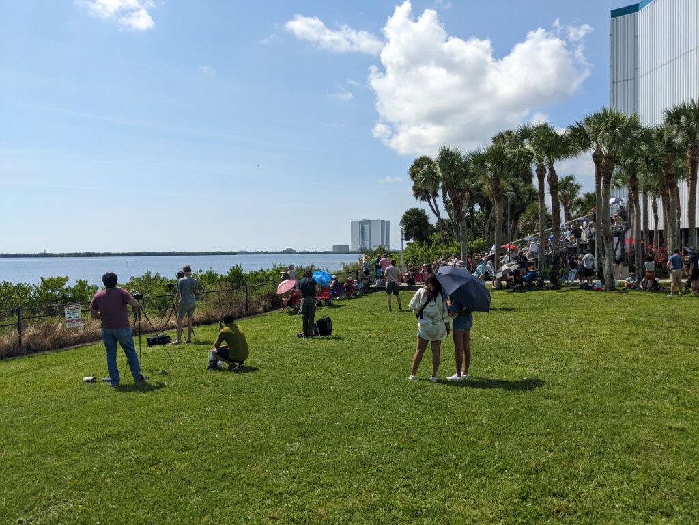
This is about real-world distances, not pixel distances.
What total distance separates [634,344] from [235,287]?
1316cm

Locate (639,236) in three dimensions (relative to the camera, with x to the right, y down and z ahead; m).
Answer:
(14.32, -1.30, 26.64)

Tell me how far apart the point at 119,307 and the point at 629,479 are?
706cm

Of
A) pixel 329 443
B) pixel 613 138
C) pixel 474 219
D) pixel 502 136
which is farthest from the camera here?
pixel 474 219

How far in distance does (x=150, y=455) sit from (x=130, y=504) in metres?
0.94

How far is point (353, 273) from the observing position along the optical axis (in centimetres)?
2677

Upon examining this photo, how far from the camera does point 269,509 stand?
4.18 m

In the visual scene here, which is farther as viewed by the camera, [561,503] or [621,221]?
[621,221]

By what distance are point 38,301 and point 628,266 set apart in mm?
26497

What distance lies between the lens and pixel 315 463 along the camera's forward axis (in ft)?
16.4

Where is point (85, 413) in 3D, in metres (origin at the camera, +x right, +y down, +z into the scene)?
(-3.25, 1.86, 6.65)

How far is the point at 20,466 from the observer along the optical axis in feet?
16.6

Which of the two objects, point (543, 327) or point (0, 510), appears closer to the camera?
point (0, 510)

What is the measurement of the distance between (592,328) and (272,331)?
7706 millimetres

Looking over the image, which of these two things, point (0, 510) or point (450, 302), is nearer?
point (0, 510)

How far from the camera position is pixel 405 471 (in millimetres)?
4805

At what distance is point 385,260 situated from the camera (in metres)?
21.5

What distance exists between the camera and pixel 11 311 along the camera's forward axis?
42.4 feet

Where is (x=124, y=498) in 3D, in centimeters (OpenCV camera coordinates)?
(-184, 193, 441)

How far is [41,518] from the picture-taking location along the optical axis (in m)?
4.11

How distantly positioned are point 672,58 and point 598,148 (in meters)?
26.9

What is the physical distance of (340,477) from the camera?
4676 millimetres

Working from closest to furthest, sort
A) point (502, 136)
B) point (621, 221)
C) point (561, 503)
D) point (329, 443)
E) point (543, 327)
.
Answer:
point (561, 503)
point (329, 443)
point (543, 327)
point (621, 221)
point (502, 136)
